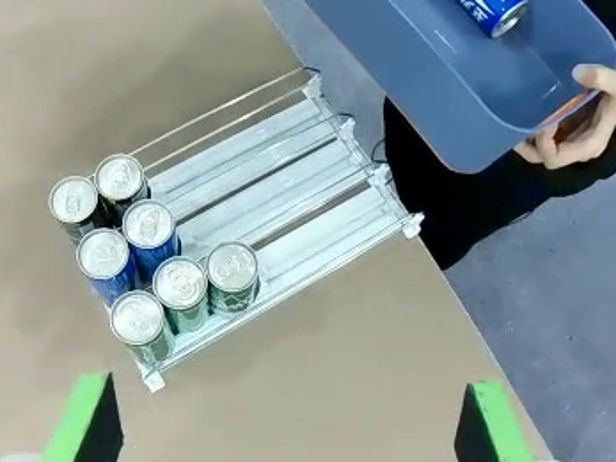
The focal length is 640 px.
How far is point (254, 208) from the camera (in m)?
0.78
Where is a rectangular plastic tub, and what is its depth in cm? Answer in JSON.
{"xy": [453, 105], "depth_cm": 52.0}
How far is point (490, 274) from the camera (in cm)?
177.6
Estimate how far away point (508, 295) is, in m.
1.75
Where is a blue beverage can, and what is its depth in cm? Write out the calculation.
Pixel: (150, 226)
Edges: (139, 201), (162, 261)
Size in the image = √((162 - 139)² + (261 - 201)²) = 64 px
True size ≈ 6.4 cm
Depth = focal length × true size / size in the image = 640 × 6.4 / 64 = 64.0 cm
